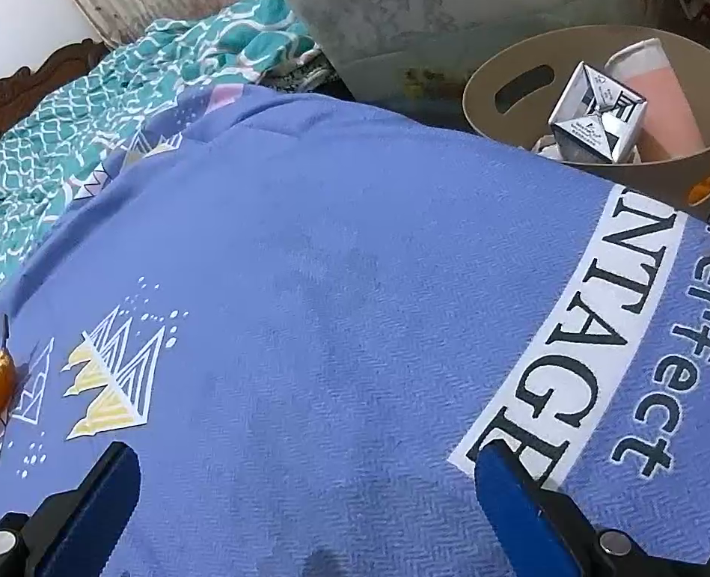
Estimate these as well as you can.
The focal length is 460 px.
1. Which has the lower depth value, the carton seen at (598, 114) or the spot at (240, 248)?
the carton seen at (598, 114)
2. The spot at (6, 431) and the pink cup seen at (666, 96): which of them is farther from the lens?
the spot at (6, 431)
3. I'm wondering how far the pink cup seen at (666, 96) is from the carton seen at (598, 114). (Unit: m)
around 0.065 meters
4. How far apart are the spot at (332, 388) and the spot at (642, 534) in real space, point to point? (Unit: m)
around 0.125 meters
